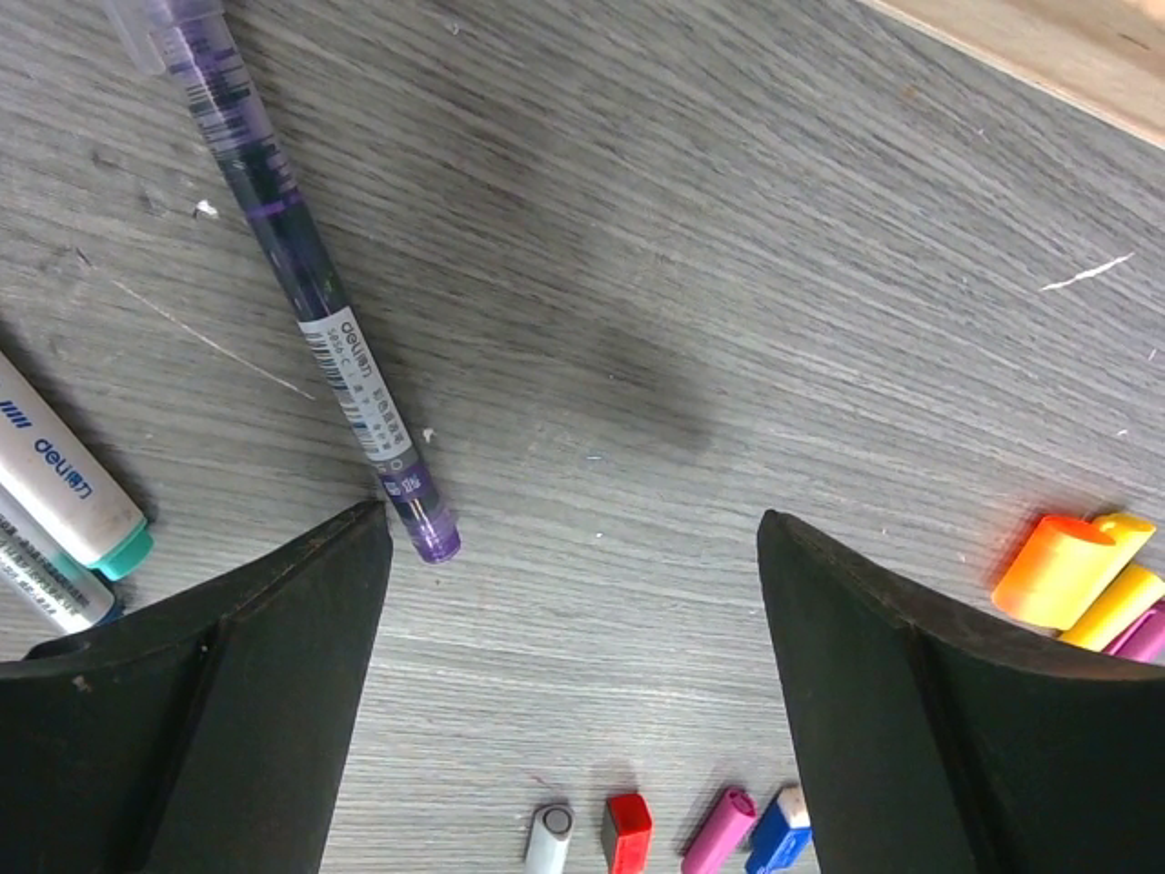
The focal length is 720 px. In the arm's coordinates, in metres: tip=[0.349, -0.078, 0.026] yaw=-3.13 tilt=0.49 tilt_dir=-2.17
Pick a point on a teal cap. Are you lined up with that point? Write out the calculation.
Teal cap: at (135, 547)
Going straight down, the gripper lands at: (557, 491)
Offset right in the image ≈ -0.083 m
Offset up in the image ≈ 0.006 m (measured in the arm's xy plane; from this camera angle, the point appears below the landing spot)
Image right, in the arm's axes = (cos(yaw), sin(yaw)) = (cos(-3.13), sin(-3.13)) = (-1.000, -0.012)
Image up, in the arm's axes = (-sin(yaw), cos(yaw)) = (0.012, -1.000)
Move = offset right × image right + offset up × image up = -0.083 × (-1.000, -0.012) + 0.006 × (0.012, -1.000) = (0.083, -0.005) m
Goal = tip + move = (0.349, -0.078) + (0.083, -0.005) = (0.432, -0.083) m
Distance to move = √(0.083² + (-0.005)²) = 0.083 m
Lined up (within 0.02 m)? 0.083 ≥ 0.02, so no
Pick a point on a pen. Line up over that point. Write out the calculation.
Pen: at (179, 37)
Going straight down, the gripper lands at: (557, 491)
Offset right in the image ≈ -0.055 m
Offset up in the image ≈ 0.088 m
Image right, in the arm's axes = (cos(yaw), sin(yaw)) = (cos(-3.13), sin(-3.13)) = (-1.000, -0.012)
Image up, in the arm's axes = (-sin(yaw), cos(yaw)) = (0.012, -1.000)
Move = offset right × image right + offset up × image up = -0.055 × (-1.000, -0.012) + 0.088 × (0.012, -1.000) = (0.056, -0.087) m
Goal = tip + move = (0.349, -0.078) + (0.056, -0.087) = (0.405, -0.165) m
Distance to move = √(0.056² + (-0.087)²) = 0.103 m
Lined up before moving (within 0.02 m)? 0.103 ≥ 0.02, so no
